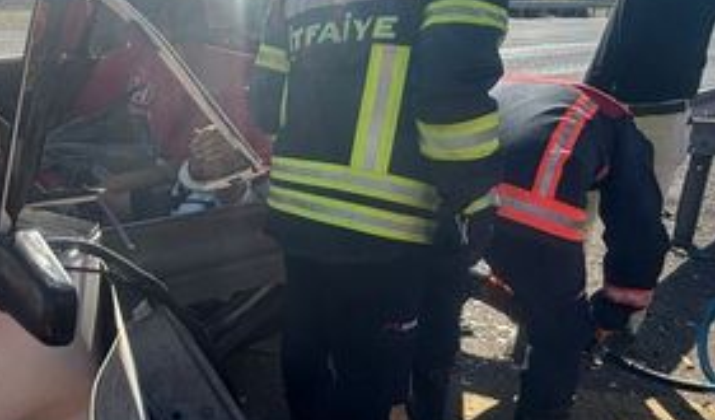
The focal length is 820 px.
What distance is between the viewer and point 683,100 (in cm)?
446

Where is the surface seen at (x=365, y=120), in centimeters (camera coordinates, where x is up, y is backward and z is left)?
(23, -213, -1)

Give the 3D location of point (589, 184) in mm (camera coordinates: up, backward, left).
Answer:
(79, -2660, -672)

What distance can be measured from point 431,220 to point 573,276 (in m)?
0.69

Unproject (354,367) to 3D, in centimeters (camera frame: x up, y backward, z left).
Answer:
(-43, -230, 2)

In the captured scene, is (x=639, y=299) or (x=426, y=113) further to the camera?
(x=639, y=299)

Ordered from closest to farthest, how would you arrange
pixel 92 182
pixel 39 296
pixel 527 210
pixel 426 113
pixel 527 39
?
pixel 39 296, pixel 426 113, pixel 527 210, pixel 92 182, pixel 527 39

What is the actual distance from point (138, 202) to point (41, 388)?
144 centimetres

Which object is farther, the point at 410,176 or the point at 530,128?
the point at 530,128

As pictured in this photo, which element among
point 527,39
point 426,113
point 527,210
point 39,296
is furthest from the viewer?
point 527,39

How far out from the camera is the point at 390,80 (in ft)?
6.89

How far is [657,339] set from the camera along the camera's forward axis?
13.6 feet

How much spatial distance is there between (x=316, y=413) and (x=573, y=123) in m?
1.19

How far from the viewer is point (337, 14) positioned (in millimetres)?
2156

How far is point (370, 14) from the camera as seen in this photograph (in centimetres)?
211

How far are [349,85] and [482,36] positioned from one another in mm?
338

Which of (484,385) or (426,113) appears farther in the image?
(484,385)

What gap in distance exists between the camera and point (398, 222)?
2.15 metres

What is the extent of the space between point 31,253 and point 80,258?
1.30ft

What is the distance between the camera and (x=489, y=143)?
212 cm

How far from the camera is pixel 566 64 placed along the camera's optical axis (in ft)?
49.7

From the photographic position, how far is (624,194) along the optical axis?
8.93 feet

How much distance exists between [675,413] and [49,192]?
2.60 metres
